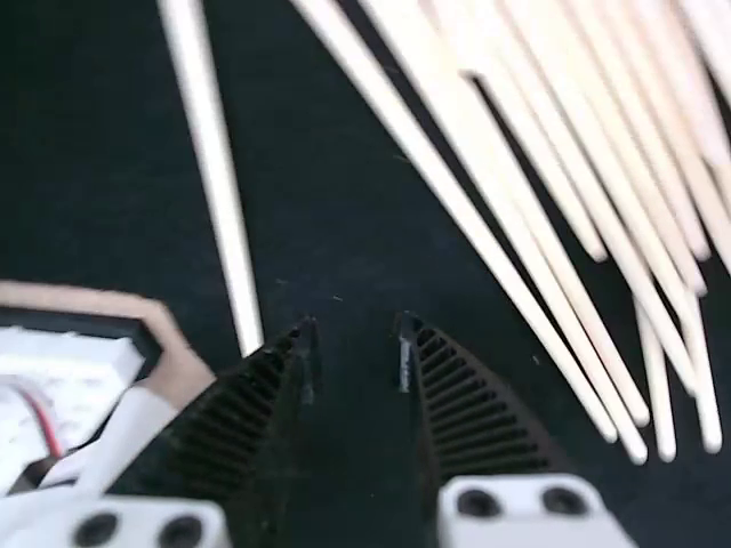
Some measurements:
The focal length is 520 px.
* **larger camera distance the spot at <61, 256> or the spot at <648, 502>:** spot at <648, 502>
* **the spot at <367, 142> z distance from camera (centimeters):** 14
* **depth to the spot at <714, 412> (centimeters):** 18
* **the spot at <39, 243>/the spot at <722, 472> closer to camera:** spot at <39, 243>
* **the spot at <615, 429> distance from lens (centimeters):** 18
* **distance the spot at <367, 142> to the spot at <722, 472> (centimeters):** 19
